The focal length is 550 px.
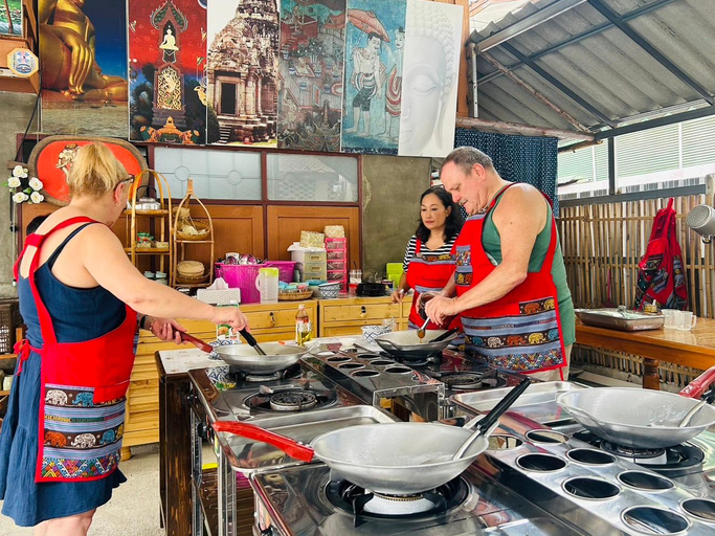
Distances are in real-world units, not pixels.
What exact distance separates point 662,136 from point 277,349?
17.2 ft

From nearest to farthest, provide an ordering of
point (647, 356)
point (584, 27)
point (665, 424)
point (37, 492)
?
1. point (665, 424)
2. point (37, 492)
3. point (647, 356)
4. point (584, 27)

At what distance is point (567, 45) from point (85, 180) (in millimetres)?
5097

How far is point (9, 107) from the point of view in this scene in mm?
4421

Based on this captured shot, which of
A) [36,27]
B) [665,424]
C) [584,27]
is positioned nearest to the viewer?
[665,424]

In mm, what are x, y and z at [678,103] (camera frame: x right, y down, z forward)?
(3145, -1613, 5387)

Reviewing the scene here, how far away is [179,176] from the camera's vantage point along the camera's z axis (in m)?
4.95

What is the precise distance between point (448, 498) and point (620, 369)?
5.72m

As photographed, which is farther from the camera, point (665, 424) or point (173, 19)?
point (173, 19)

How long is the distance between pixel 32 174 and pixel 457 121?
4.08 meters

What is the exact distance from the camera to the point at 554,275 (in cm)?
247

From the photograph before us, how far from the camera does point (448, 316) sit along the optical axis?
2.50m

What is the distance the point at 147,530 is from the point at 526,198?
268 centimetres

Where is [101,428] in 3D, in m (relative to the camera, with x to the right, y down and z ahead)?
(-0.87, 0.54, 1.88)

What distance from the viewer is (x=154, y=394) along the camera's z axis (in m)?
4.22

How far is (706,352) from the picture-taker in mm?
3316

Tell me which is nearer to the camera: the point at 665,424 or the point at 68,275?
the point at 665,424

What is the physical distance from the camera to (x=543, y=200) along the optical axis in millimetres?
2361

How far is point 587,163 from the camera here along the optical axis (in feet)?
22.1

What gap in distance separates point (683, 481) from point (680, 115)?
5.48 m

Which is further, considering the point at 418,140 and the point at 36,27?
the point at 418,140

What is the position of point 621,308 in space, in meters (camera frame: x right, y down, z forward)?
(2.07, 0.32, 4.33)

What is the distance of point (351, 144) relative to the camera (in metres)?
5.51
